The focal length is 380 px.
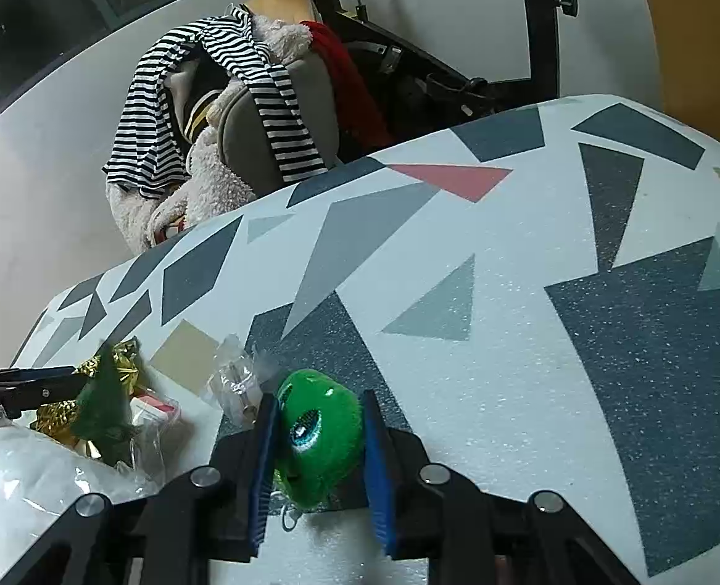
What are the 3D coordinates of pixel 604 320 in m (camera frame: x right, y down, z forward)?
(0.112, 0.011, 0.147)

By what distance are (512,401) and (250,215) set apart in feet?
1.141

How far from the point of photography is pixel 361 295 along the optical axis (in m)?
0.228

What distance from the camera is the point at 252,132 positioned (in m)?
0.553

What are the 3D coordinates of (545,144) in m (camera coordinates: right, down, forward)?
(0.160, -0.126, 0.279)

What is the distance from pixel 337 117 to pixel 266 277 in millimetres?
583

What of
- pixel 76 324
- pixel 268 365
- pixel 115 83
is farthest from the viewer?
pixel 115 83

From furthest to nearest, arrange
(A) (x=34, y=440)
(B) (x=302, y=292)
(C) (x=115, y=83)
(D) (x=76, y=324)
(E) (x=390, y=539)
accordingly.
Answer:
(C) (x=115, y=83) → (D) (x=76, y=324) → (B) (x=302, y=292) → (A) (x=34, y=440) → (E) (x=390, y=539)

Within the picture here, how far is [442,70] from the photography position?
788mm

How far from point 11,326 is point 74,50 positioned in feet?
3.068

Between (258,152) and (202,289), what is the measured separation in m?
0.335

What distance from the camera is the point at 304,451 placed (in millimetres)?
106

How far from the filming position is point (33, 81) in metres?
0.694

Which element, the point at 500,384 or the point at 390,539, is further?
the point at 500,384

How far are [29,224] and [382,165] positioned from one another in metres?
1.027

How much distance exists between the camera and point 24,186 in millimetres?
719

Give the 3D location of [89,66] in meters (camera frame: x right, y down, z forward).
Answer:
(-0.750, -0.676, 0.743)

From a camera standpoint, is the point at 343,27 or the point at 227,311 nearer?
the point at 227,311

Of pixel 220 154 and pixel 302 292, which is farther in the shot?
pixel 220 154

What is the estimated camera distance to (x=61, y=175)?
2.591ft

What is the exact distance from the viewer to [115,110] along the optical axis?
2.762ft

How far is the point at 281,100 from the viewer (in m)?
0.572

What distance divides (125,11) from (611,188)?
1.426m
